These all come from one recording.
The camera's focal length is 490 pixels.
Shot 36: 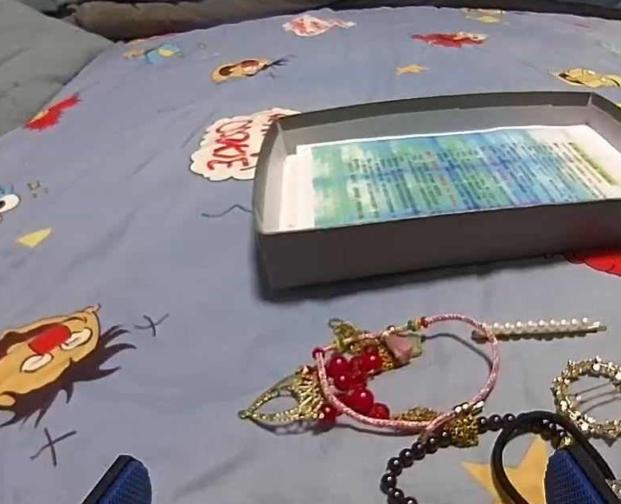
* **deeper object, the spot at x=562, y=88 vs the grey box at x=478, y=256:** the spot at x=562, y=88
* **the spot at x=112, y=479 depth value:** 9.1 cm
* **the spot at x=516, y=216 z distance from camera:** 24.3 cm
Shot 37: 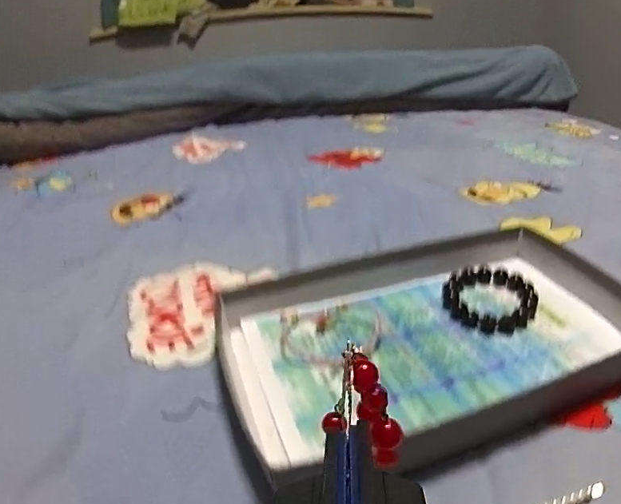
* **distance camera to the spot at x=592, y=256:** 44.7 cm
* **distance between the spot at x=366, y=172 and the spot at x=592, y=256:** 38.2 cm
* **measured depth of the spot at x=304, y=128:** 105.7 cm
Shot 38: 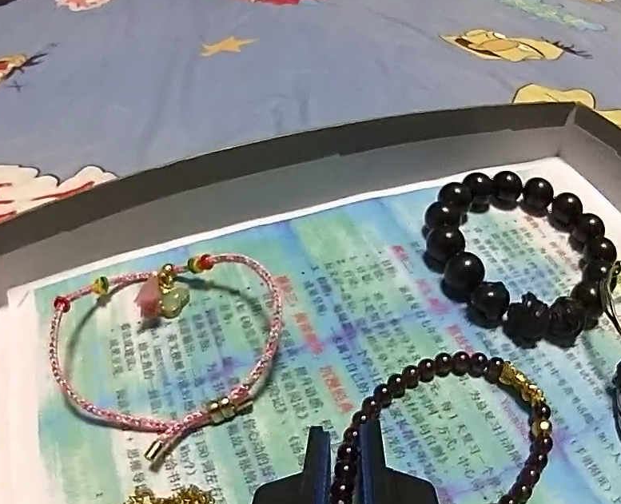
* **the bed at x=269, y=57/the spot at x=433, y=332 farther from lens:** the bed at x=269, y=57
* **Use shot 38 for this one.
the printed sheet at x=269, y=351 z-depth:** 15.0 cm
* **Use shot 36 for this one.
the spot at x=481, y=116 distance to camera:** 40.5 cm
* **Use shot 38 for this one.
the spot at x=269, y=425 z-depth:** 13.3 cm
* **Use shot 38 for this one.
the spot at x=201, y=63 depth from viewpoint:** 35.7 cm
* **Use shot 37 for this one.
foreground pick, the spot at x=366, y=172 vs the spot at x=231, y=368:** the spot at x=231, y=368
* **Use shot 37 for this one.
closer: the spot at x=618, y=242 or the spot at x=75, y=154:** the spot at x=618, y=242
